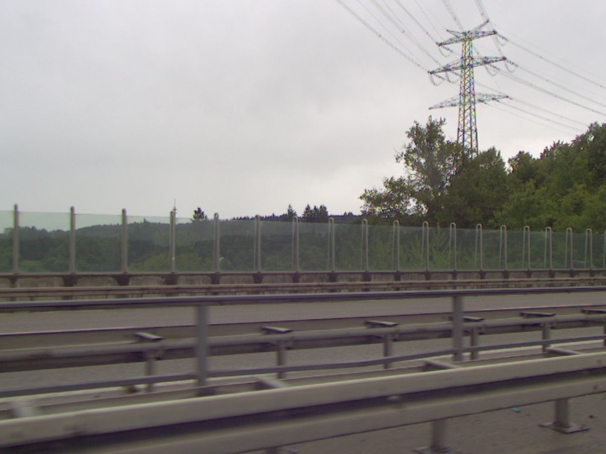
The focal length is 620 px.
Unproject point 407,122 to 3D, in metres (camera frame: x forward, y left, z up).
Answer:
(66.22, -11.05, 10.59)

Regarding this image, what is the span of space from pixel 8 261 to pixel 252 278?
392 inches

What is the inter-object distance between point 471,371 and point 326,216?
2618 cm

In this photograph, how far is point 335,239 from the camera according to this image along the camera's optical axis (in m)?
30.0

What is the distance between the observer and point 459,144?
6193 centimetres

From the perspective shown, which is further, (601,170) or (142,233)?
(601,170)

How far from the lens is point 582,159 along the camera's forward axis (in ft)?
200

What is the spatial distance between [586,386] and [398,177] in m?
64.7

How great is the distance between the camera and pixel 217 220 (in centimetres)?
2691

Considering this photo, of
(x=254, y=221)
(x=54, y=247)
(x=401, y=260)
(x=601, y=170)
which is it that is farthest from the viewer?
(x=601, y=170)

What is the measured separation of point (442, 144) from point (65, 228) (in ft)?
146

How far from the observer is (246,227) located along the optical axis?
2752cm

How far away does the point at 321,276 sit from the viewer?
2935 cm

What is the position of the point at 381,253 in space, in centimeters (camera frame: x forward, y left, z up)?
(3704, -467, -154)

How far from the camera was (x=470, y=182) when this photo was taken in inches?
2406

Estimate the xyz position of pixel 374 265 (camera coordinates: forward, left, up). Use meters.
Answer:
(31.13, -3.59, -1.85)

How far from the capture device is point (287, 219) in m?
28.6

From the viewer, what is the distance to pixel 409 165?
6825 centimetres

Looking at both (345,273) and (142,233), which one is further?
(345,273)

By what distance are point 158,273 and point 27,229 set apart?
17.2 feet

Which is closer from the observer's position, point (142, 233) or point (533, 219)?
point (142, 233)

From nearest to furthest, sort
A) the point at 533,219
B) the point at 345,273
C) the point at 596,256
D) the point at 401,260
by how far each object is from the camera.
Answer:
the point at 345,273 → the point at 401,260 → the point at 596,256 → the point at 533,219

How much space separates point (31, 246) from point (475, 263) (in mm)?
23392
